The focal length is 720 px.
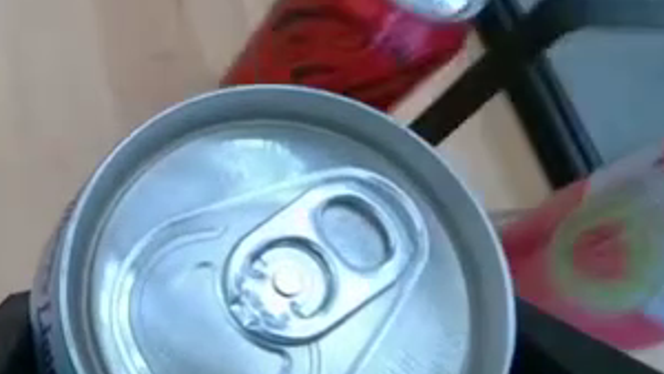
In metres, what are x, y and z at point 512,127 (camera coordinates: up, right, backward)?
(0.034, 0.100, -0.446)

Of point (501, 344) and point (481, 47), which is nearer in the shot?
point (501, 344)

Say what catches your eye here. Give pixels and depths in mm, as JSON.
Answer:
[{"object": "raspberry-flavoured can", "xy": [275, 317], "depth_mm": 88}]

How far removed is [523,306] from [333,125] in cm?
3.7

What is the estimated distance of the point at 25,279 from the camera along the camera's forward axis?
0.260 metres

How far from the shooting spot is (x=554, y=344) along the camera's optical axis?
0.094 metres

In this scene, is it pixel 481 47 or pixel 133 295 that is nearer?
pixel 133 295

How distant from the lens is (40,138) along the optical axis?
0.949 ft

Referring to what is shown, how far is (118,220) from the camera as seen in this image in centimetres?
8.9

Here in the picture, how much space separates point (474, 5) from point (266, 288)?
0.644ft

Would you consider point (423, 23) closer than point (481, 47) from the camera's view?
Yes

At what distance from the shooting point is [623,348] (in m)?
0.281

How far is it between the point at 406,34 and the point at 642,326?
128 mm

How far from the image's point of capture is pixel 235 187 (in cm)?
9.4

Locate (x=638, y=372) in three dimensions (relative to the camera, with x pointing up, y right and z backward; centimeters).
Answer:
(-2.1, 3.3, -8.7)

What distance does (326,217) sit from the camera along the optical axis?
96 millimetres

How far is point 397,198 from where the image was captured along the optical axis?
0.099 meters
